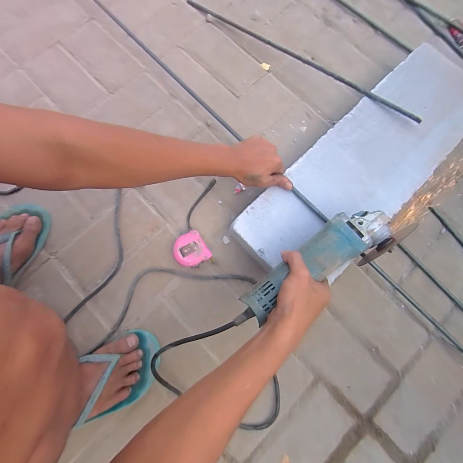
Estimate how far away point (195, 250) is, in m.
0.46
